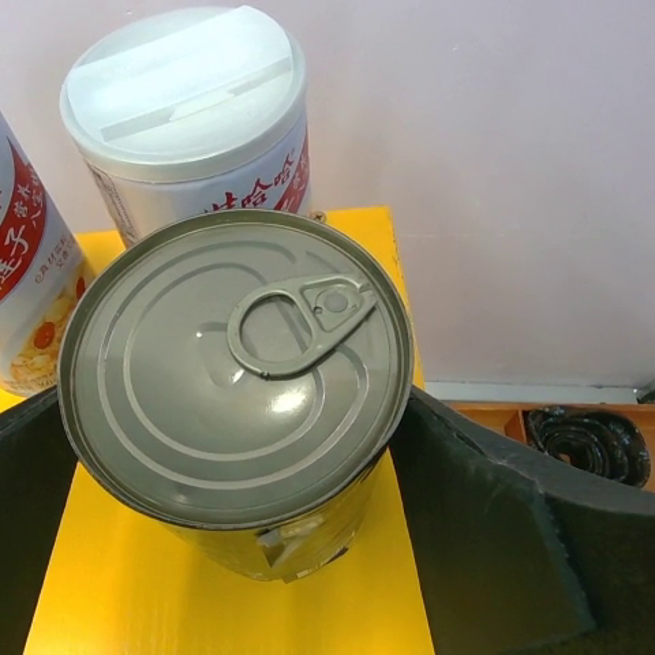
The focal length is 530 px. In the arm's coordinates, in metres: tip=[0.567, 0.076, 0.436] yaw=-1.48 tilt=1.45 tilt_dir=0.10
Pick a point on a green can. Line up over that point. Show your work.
Green can: pixel (236, 360)
Where the gripper would land: (235, 393)
Gap right in the picture ≈ 0.006 m
Gap up in the picture ≈ -0.012 m (measured in the arm's xy plane; from this camera angle, the point appears above the landing spot)
Picture right, in the arm's axes = (cos(yaw), sin(yaw)) = (cos(-1.48), sin(-1.48)) = (0.091, -0.996)
Picture up, in the arm's axes = (-sin(yaw), cos(yaw)) = (0.996, 0.091)
Move = gap right × picture right + gap up × picture up = 0.006 × (0.091, -0.996) + (-0.012) × (0.996, 0.091) = (-0.011, -0.007) m
Target = tip + move = (0.567, 0.076) + (-0.011, -0.007) = (0.556, 0.069) m
Distance to move = √((-0.011)² + (-0.007)²) = 0.013 m
Lined up to begin with (within 0.02 m)? 0.013 < 0.02, so yes
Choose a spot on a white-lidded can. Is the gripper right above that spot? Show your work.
White-lidded can: pixel (184, 116)
Where the gripper would land: (235, 393)
Gap right in the picture ≈ -0.006 m
Gap up in the picture ≈ 0.049 m
Picture right, in the arm's axes = (cos(yaw), sin(yaw)) = (cos(-1.48), sin(-1.48)) = (0.091, -0.996)
Picture up, in the arm's axes = (-sin(yaw), cos(yaw)) = (0.996, 0.091)
Move = gap right × picture right + gap up × picture up = -0.006 × (0.091, -0.996) + 0.049 × (0.996, 0.091) = (0.048, 0.010) m
Target = tip + move = (0.567, 0.076) + (0.048, 0.010) = (0.615, 0.086) m
Distance to move = √(0.048² + 0.010²) = 0.049 m
Lined up (within 0.02 m)? 0.049 ≥ 0.02, so no
